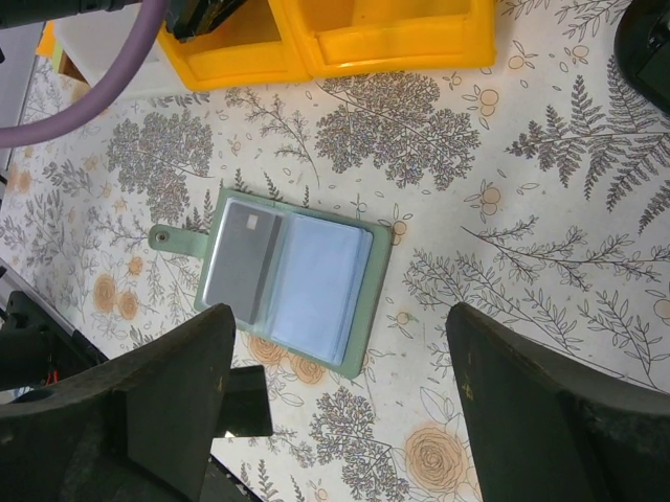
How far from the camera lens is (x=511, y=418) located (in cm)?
9.2

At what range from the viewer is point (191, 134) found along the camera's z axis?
408 mm

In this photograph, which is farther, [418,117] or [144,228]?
[144,228]

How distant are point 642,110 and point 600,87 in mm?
25

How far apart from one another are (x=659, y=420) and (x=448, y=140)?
25.4 centimetres

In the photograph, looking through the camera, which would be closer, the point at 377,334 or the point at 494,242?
the point at 494,242

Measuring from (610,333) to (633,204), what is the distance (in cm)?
6.8

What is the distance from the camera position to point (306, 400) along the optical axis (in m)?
0.327

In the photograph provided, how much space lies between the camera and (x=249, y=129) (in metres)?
0.371

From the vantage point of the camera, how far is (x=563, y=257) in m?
0.245

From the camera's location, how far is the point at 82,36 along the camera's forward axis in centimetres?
40.6

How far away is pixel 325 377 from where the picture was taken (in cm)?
32.0

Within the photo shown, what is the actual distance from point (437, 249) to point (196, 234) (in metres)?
0.211

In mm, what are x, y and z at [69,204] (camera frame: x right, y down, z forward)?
(-295, -52, 506)

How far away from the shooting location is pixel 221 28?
0.357 meters

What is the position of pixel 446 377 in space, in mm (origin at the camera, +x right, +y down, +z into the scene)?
(68, 77, 275)

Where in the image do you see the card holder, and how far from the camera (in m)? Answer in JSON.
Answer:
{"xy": [324, 283], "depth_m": 0.312}

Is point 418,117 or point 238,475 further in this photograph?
point 238,475

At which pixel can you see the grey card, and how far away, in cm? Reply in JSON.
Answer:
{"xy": [244, 256], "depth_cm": 35.2}
